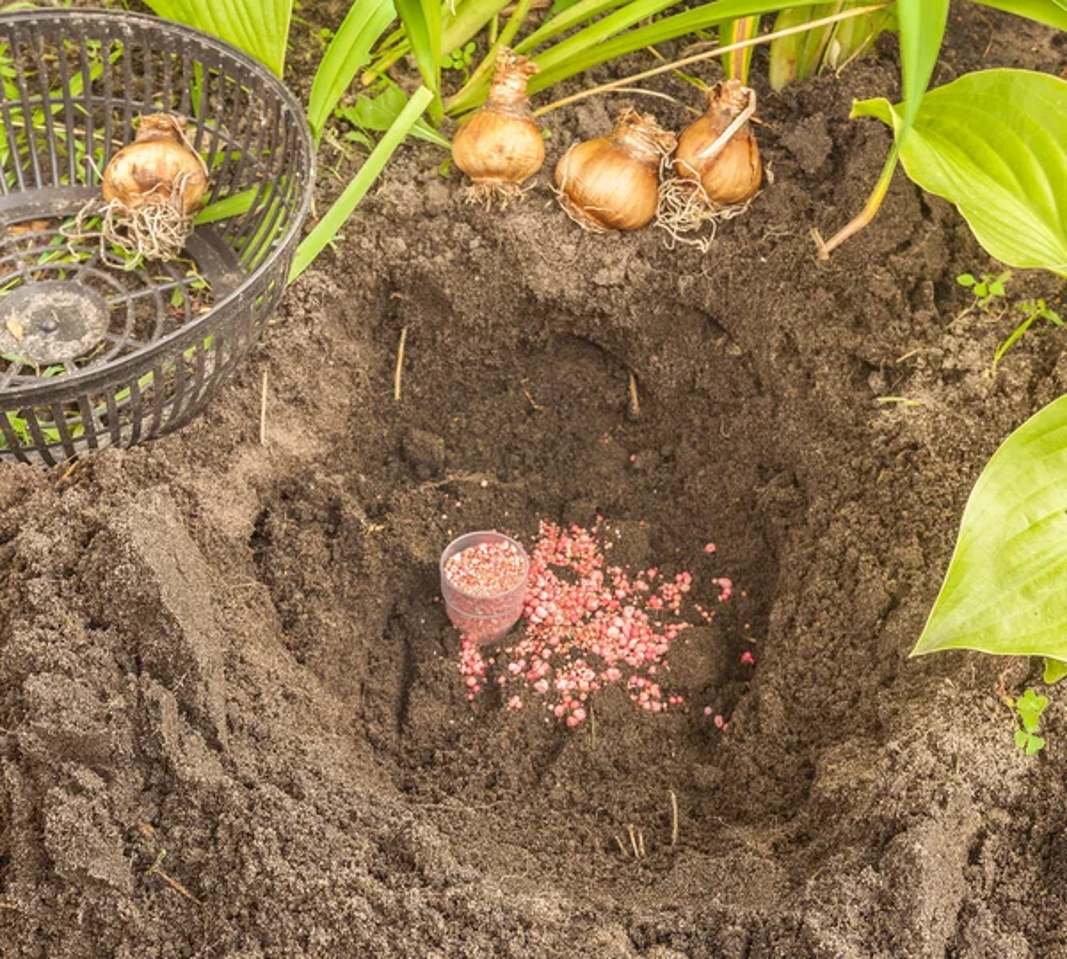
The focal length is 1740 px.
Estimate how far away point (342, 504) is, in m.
0.776
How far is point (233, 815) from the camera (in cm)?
62.7
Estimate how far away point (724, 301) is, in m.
0.804
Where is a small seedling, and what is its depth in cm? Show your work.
Location: (1030, 319)
Endpoints: (993, 358), (1046, 305)
Apparent size = √((1046 − 993)² + (358 − 305)²) = 75 px
Physical size ≈ 3.3 cm
Distance = focal length × physical size / apparent size = 1740 × 3.3 / 75 = 76.6 cm
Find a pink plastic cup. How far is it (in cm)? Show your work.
Location: (484, 598)
Endpoints: (481, 643), (488, 531)
Apparent size = √((488 − 481)² + (643 − 531)²) = 112 px
Physical size ≈ 4.9 cm
Distance = focal length × physical size / apparent size = 1740 × 4.9 / 112 = 76.1 cm
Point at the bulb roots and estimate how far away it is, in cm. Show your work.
Location: (136, 228)
Endpoints: (64, 235), (191, 221)
Apparent size = √((191 − 64)² + (235 − 221)²) = 128 px
Physical size ≈ 5.5 cm
Distance = focal length × physical size / apparent size = 1740 × 5.5 / 128 = 74.8 cm
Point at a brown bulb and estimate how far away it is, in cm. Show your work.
Location: (502, 134)
Endpoints: (488, 201), (516, 54)
Apparent size = √((516 − 488)² + (201 − 54)²) = 150 px
Physical size ≈ 6.8 cm
Distance = focal length × physical size / apparent size = 1740 × 6.8 / 150 = 78.9 cm
